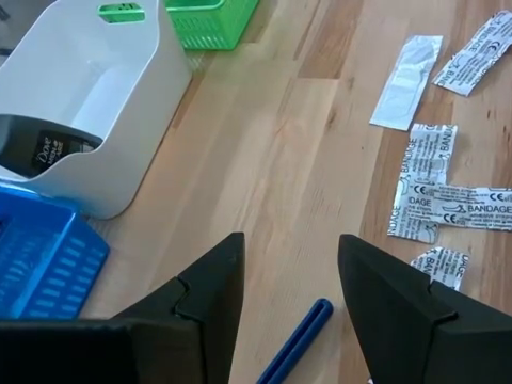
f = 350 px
> How far does the arm still need to advance before the fingertips are even with the thin blue razor located at (297, 340)?
I'd say 0.064 m.
> Does the end effector need a leftward or rightward shift to align with the thin blue razor located at (297, 340)?
I'd say right.
